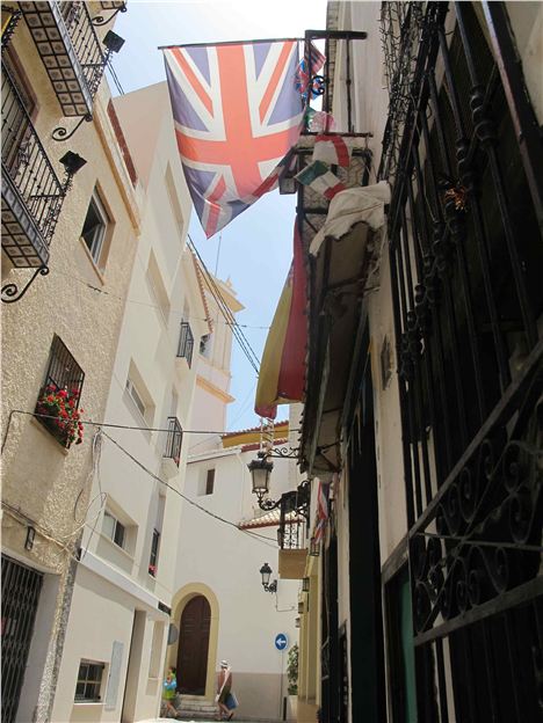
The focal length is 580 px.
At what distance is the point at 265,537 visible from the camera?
21109 mm

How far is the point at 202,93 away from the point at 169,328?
873 centimetres

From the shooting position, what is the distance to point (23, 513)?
7.04 meters

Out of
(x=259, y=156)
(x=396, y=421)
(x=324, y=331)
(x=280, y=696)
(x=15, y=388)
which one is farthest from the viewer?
(x=280, y=696)

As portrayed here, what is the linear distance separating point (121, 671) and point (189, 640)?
10.7 m

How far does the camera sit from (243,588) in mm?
20578

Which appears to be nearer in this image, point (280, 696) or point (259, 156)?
point (259, 156)

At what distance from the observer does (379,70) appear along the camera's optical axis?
405 cm

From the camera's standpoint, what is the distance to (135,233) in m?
11.4

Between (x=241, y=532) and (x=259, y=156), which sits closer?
(x=259, y=156)

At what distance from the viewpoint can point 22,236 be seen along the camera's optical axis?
20.3 ft

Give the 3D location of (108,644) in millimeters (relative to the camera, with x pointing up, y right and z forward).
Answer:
(-4784, -2749, 9758)

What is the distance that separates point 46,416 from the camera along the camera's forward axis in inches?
291

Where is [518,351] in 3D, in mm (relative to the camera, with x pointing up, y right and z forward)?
(36, 899, 2109)

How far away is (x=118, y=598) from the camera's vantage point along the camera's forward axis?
34.0ft

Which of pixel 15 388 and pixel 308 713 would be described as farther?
pixel 308 713

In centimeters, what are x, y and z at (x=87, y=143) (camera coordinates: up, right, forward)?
(346, -291, 915)

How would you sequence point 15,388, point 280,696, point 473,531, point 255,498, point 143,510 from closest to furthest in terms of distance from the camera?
point 473,531, point 15,388, point 143,510, point 280,696, point 255,498

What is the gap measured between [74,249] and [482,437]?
8272mm

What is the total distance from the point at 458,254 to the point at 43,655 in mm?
7928

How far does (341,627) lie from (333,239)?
369 cm

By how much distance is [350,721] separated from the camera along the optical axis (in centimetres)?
396

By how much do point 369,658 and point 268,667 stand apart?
56.8ft
